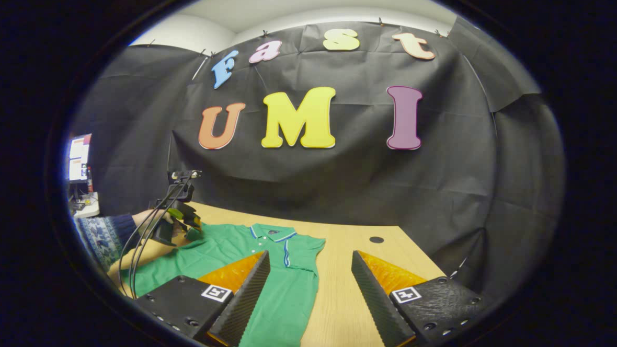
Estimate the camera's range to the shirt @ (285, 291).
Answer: The camera is 0.258 meters from the shirt @ (285, 291).
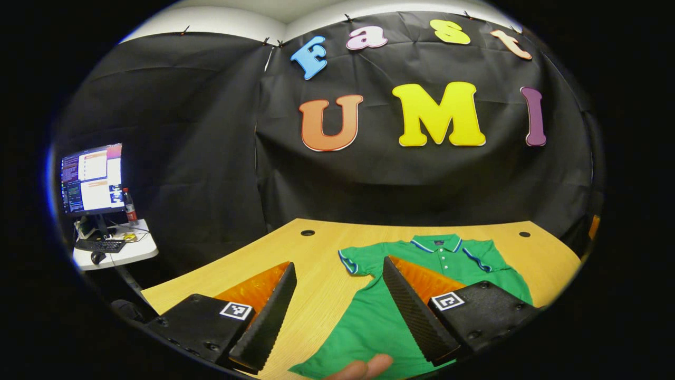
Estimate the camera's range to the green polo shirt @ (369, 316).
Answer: The camera is 0.205 meters from the green polo shirt @ (369, 316).
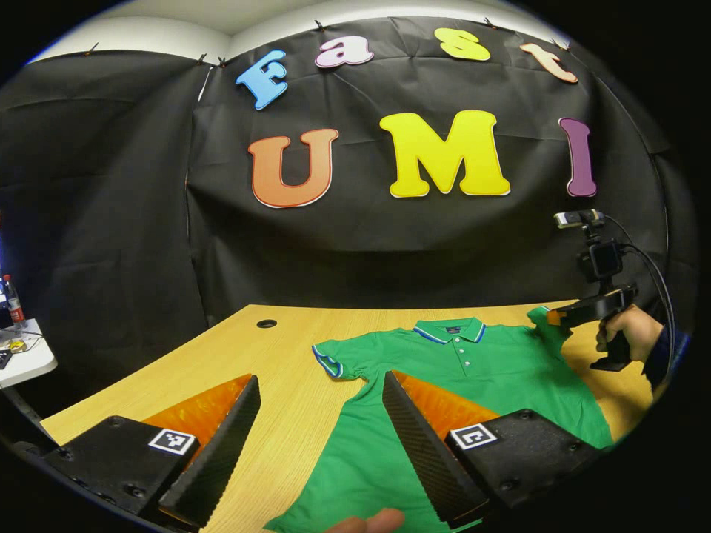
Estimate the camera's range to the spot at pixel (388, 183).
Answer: The camera is 0.521 meters from the spot at pixel (388, 183).
